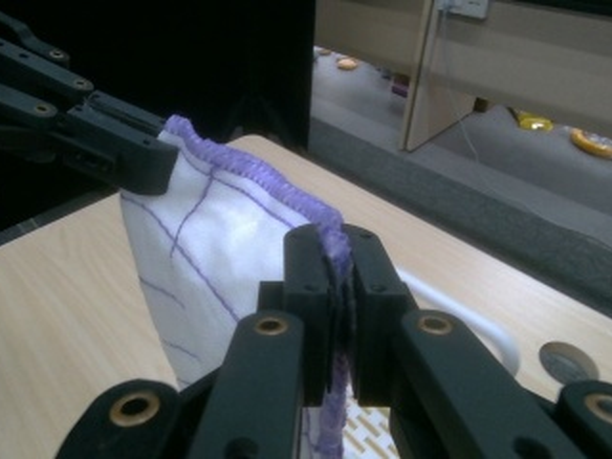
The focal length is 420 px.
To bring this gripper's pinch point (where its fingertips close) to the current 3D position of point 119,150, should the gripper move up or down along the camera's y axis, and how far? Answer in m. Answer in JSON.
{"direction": "up", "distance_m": 0.036}

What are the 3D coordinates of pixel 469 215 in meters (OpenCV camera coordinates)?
(0.594, -0.053, 1.540)

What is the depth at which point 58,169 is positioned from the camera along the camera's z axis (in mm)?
1334

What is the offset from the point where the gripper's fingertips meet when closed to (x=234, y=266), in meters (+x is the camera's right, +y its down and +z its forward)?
(-0.026, 0.005, 0.013)

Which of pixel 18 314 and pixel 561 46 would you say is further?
pixel 561 46

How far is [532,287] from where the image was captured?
1.512 ft

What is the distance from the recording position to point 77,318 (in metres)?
0.42

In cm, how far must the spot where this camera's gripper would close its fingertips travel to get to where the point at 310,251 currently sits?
1.9

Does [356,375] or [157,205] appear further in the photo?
[157,205]

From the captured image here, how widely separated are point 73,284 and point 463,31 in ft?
4.98

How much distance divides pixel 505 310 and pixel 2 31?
18.03 inches

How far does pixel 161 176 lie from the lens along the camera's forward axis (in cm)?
15.5

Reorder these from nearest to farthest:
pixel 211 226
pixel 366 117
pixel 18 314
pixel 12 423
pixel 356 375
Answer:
pixel 356 375, pixel 211 226, pixel 12 423, pixel 18 314, pixel 366 117

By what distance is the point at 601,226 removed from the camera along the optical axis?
1502mm

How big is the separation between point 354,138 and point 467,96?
0.57m

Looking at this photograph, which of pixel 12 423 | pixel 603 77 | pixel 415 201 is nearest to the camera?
pixel 12 423

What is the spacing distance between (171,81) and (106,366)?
1143 millimetres

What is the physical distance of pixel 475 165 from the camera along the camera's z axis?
5.874 ft

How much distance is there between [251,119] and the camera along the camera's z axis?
5.496 feet

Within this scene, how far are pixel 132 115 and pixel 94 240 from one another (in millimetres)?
397

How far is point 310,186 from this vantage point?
1.958 feet

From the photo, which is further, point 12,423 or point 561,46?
point 561,46

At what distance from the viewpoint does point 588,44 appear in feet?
4.13

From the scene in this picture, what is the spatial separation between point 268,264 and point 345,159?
5.693 feet

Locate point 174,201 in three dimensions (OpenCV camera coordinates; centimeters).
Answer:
(-5.0, -1.1, 15.6)

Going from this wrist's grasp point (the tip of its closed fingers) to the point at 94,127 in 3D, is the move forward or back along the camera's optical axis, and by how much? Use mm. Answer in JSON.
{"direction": "forward", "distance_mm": 34}

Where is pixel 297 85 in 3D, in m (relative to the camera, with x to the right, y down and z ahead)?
(-0.033, -0.530, 1.524)
